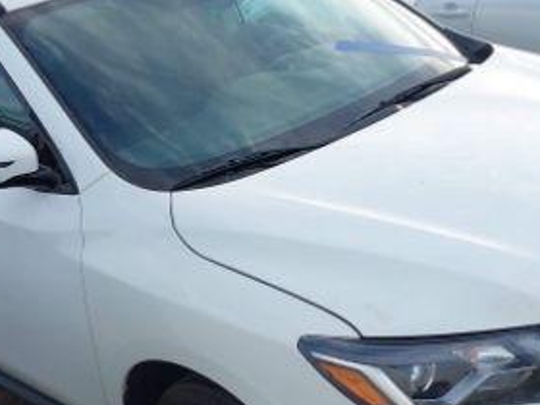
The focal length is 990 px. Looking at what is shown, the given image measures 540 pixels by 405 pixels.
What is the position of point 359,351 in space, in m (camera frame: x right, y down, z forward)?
(0.20, 0.33, 2.18)

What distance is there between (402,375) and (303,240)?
44 cm

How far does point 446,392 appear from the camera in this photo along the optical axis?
2.16 meters

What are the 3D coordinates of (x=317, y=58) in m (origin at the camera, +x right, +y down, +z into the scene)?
(0.15, -0.46, 3.28)

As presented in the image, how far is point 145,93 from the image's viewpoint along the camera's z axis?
2.94 meters

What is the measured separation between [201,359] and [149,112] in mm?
822

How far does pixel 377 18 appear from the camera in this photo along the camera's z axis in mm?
3611

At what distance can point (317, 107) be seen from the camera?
3067 millimetres

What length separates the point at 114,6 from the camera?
317 cm

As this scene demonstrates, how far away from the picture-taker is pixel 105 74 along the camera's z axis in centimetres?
296

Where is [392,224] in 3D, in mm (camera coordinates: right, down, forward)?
(298, 56, 2419)

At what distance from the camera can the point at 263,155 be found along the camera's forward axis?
2.82 m

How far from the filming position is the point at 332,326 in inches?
87.2

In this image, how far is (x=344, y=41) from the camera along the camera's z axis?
340 cm

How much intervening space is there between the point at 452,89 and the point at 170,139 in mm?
984
